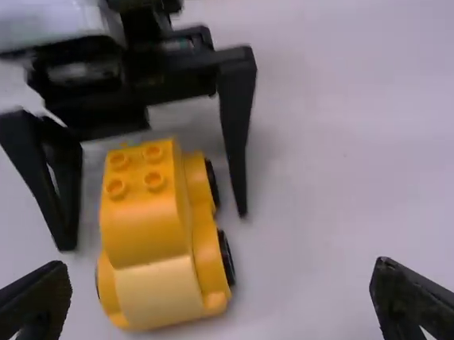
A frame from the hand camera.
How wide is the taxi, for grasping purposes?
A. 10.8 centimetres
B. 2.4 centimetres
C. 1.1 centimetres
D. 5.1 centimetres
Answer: D
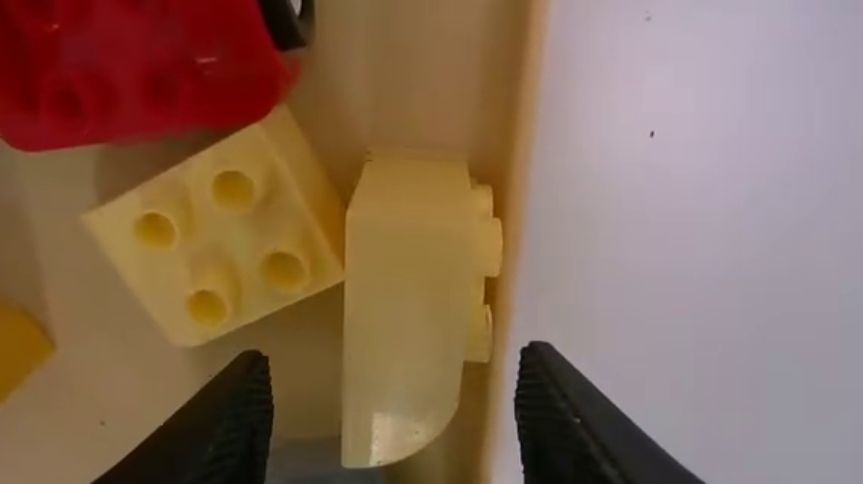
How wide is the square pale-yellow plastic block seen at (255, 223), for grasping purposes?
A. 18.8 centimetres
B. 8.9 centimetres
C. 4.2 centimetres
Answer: C
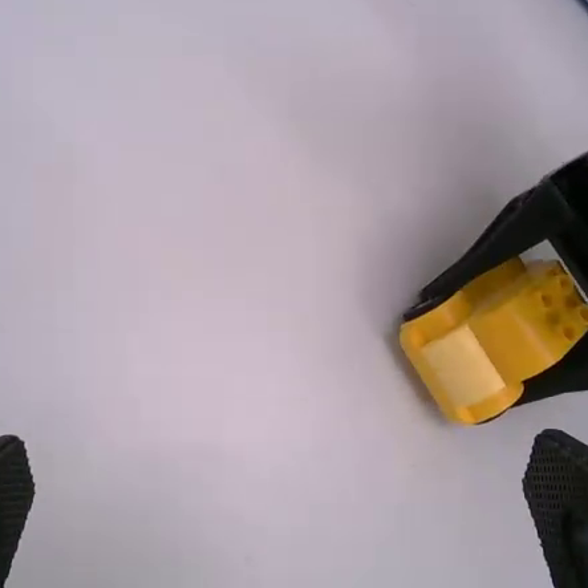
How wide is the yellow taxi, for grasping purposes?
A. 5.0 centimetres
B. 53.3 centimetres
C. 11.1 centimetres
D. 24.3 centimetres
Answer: A
